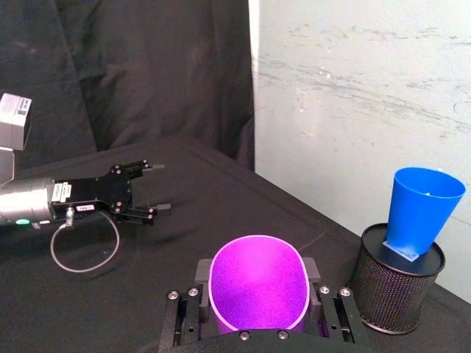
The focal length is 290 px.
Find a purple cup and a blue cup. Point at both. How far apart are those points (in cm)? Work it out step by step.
Purple cup: at (259, 283), depth ≈ 16.8 cm
Blue cup: at (411, 205), depth ≈ 28.3 cm
Difference in the image plane ≈ 16.3 cm
Depth difference = 28.3 - 16.8 = 11.5 cm
Straight-line distance = sqrt(difference in the image plane^2 + depth difference^2) = sqrt(16.3^2 + 11.5^2) = 19.9 cm
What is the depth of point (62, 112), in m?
0.71
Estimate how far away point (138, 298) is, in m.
0.38
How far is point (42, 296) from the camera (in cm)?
38.2
